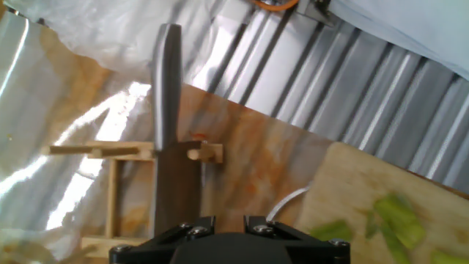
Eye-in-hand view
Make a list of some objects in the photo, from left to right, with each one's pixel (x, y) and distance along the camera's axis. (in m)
1. green vegetable piece: [34, 251]; 0.397 m
2. clear plastic bag: [50, 94]; 0.399 m
3. wooden rack: [117, 152]; 0.310 m
4. clear plastic bag: [120, 35]; 0.321 m
5. green vegetable piece: [339, 229]; 0.350 m
6. wooden cutting board: [347, 183]; 0.352 m
7. green vegetable piece: [371, 227]; 0.348 m
8. green vegetable piece: [395, 209]; 0.341 m
9. green vegetable piece: [399, 252]; 0.344 m
10. corrugated metal drainboard: [402, 108]; 0.370 m
11. white cloth: [437, 30]; 0.356 m

